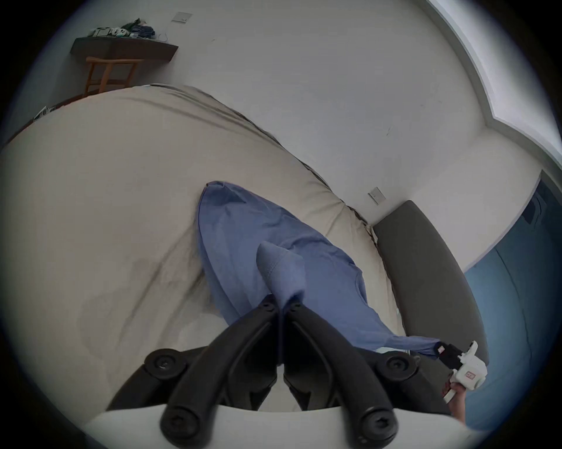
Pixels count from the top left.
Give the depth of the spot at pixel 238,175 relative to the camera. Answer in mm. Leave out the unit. 521
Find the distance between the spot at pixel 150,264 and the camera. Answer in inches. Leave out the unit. 8.1
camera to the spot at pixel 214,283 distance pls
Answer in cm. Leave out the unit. 22.2
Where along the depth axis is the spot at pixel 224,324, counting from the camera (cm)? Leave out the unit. 23.2
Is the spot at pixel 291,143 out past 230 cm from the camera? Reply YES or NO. NO.
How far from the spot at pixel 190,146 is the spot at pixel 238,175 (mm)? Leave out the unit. 189
